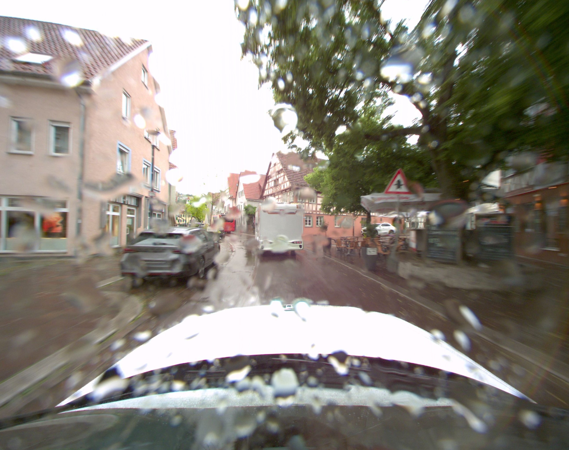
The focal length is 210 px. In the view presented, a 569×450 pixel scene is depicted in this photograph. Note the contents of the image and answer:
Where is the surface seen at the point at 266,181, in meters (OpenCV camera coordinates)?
(-3.04, -5.74, 29.18)

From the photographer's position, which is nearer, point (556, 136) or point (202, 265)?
point (556, 136)

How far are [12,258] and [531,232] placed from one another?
20777 millimetres

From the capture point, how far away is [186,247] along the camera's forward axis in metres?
5.23

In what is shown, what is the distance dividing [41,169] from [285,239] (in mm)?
9701

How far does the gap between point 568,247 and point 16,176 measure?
19.9 meters

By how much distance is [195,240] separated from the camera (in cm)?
575

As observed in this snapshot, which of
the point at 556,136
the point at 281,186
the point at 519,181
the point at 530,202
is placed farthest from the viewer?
the point at 281,186

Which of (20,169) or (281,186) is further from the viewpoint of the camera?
(281,186)

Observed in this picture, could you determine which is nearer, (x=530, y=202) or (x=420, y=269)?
(x=420, y=269)

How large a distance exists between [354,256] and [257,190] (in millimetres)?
31546

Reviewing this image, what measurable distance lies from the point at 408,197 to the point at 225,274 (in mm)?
6744

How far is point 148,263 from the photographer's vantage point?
499 centimetres

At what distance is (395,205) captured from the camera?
10971 mm

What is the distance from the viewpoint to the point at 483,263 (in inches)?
203

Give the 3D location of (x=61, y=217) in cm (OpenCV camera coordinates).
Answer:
(-907, -23, 851)

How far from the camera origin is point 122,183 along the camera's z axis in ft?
33.8

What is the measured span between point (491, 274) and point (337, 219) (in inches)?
942

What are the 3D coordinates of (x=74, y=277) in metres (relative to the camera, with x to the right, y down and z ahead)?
(-7.93, 1.98, 7.89)

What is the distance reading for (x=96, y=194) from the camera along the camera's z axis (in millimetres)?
8536

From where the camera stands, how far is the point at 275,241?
10.3 metres

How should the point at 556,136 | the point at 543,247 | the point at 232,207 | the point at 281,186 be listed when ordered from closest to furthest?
1. the point at 556,136
2. the point at 543,247
3. the point at 281,186
4. the point at 232,207

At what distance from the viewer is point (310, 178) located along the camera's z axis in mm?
16223
